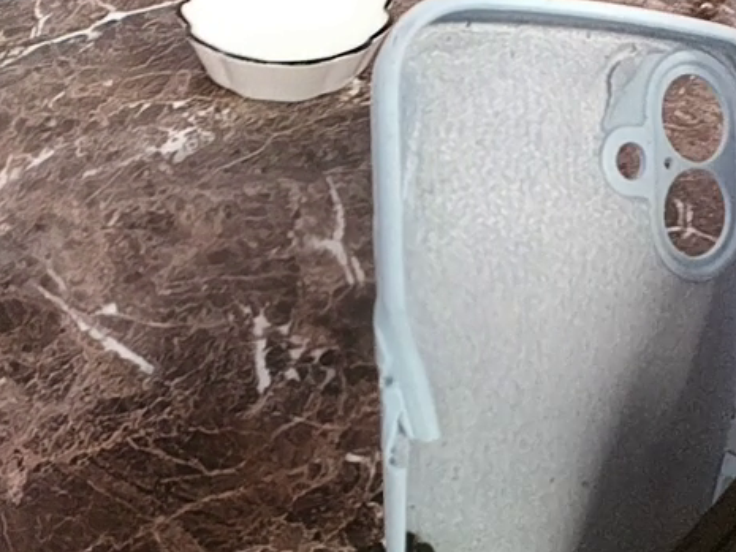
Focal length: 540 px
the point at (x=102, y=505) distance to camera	208 millimeters
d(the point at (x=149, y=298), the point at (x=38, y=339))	64 millimeters
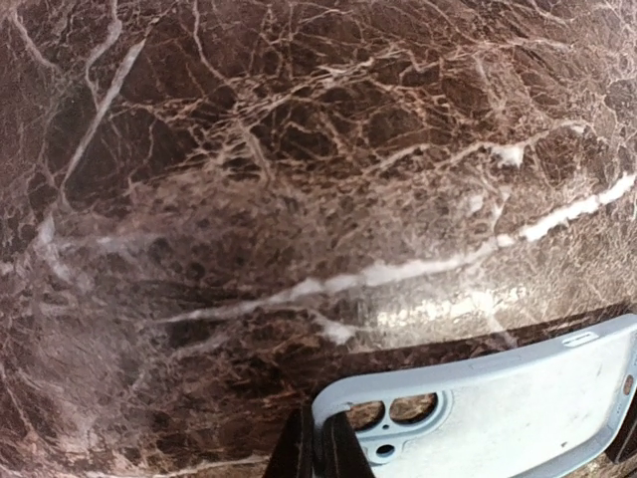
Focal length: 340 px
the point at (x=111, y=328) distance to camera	86 millimeters
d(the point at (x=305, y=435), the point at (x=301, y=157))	68 millimeters
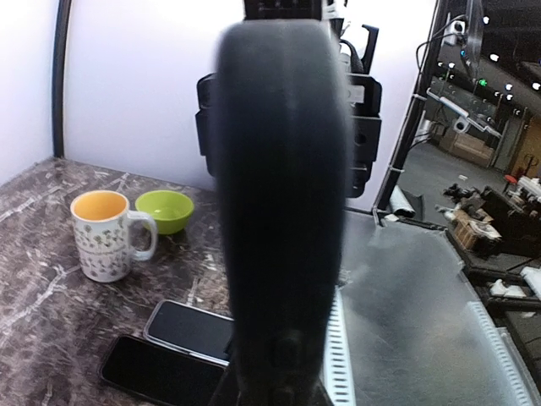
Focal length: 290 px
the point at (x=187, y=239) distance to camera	540 millimeters
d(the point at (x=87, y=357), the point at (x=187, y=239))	296 millimeters
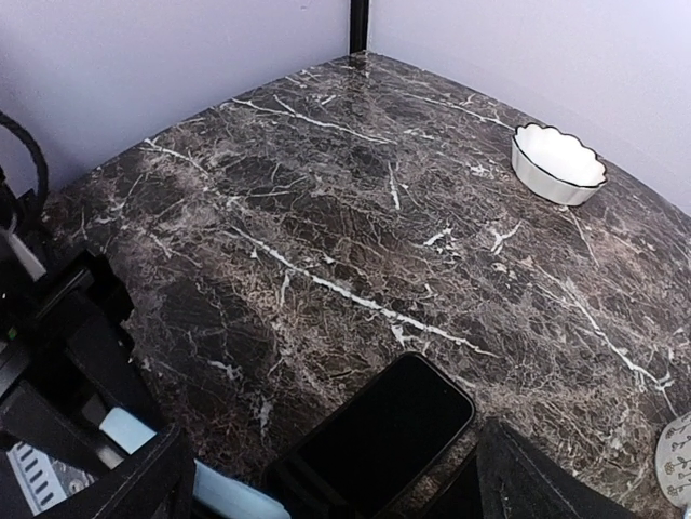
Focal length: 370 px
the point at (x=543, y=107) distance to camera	556 millimeters
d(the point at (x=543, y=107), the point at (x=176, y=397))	695 millimeters
